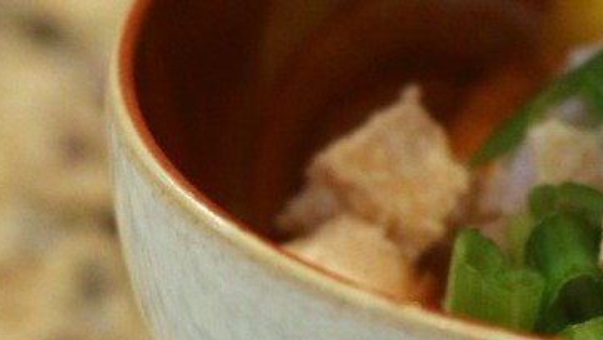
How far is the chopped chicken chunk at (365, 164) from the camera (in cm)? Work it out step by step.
Edge pixels: (283, 228), (436, 120)
Physical size ≈ 2.1 cm
Size in the image = √((436 − 283)² + (228 − 120)²) = 187 px
Focal length ≈ 3830 px
Depth = focal length × physical size ÷ size in the image = 3830 × 2.1 ÷ 187 = 43.0 cm
